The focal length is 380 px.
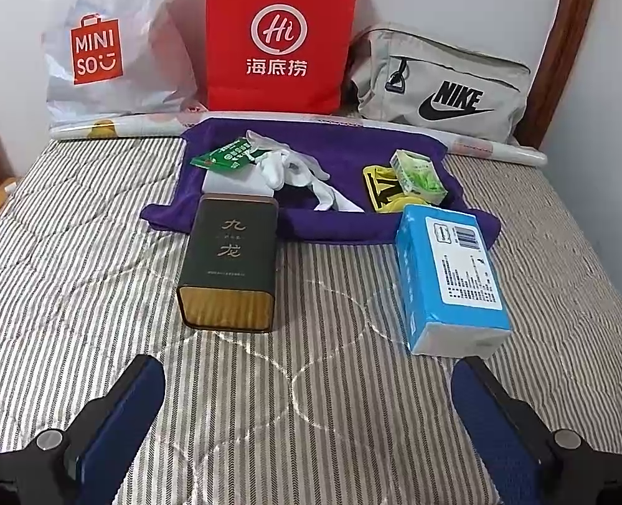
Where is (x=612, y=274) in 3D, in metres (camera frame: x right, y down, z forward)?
(0.594, 0.043, 0.581)

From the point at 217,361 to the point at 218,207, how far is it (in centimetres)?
14.4

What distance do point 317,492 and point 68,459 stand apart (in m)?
0.238

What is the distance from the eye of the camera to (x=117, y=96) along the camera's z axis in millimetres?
489

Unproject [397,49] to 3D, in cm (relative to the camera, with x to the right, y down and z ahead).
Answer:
(14.5, -33.9, 56.5)

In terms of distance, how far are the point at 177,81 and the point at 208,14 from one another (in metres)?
0.118

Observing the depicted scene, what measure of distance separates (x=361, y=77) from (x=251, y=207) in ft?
1.248

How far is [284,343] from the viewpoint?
337mm

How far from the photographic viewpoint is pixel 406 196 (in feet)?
1.462

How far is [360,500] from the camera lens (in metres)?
0.246

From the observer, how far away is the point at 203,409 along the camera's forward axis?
0.284m

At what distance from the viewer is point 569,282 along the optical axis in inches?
17.53

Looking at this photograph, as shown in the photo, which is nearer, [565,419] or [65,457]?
[65,457]

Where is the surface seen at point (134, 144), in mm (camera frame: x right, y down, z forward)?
(-271, -167, 530)

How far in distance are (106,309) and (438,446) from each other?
329 millimetres

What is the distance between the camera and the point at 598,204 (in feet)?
2.030

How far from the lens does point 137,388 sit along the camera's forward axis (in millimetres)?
91

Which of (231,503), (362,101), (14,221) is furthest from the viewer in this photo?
(362,101)

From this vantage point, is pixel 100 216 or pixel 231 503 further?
pixel 100 216

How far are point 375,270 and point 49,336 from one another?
346mm

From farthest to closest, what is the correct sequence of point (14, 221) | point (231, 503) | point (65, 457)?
point (14, 221) > point (231, 503) > point (65, 457)

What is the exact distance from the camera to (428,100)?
588 mm

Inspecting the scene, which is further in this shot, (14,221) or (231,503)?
(14,221)
